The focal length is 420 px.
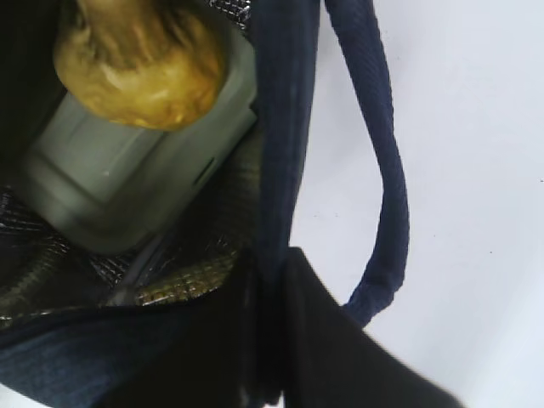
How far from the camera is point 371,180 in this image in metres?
0.325

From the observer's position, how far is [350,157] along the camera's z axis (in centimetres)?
32.0

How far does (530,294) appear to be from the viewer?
1.169 feet

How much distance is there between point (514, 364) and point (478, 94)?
231 mm

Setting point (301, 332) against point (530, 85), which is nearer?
point (301, 332)

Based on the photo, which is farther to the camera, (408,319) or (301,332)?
(408,319)

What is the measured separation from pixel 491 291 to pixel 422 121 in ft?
0.508

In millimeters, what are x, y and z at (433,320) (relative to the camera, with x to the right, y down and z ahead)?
(131, 109, 344)

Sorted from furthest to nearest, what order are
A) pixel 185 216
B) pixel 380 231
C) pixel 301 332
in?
pixel 380 231 → pixel 185 216 → pixel 301 332

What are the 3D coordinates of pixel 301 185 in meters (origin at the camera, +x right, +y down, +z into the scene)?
(0.021, -0.002, 0.315)

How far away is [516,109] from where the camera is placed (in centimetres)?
33.8

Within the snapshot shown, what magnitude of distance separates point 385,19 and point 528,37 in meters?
0.120

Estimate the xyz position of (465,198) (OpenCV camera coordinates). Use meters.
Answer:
(0.154, 0.008, 0.338)

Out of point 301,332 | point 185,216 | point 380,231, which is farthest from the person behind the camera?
point 380,231

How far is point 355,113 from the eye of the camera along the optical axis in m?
0.317

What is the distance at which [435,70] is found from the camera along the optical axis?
32.3cm

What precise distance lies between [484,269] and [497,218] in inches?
1.71

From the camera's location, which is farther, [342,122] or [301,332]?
[342,122]

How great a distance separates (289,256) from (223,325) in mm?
34

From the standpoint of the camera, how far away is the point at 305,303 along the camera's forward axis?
0.087 m

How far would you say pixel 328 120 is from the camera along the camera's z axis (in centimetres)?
31.4

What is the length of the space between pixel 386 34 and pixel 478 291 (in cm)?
22.0

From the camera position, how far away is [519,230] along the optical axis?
1.145 feet
